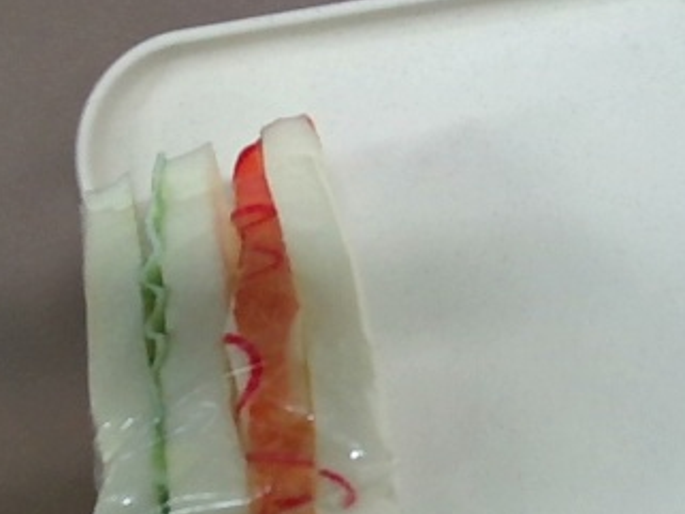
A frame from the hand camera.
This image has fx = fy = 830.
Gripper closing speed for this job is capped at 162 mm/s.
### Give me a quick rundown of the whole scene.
A layered item that looks like a sandwich, with white slices and green and orange-red fillings, sits at the left side of an off-white tray. Clear plastic film covers its lower part. The rest of the visible tray is empty, and the surface around it is a dull grey-brown.

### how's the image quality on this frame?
Soft, grainy and slightly blurry.

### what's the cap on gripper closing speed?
It's capped at 162 mm/s.

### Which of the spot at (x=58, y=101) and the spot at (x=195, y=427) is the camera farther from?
The spot at (x=58, y=101).

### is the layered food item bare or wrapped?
It's at least partly wrapped, with clear film visible over the lower part.

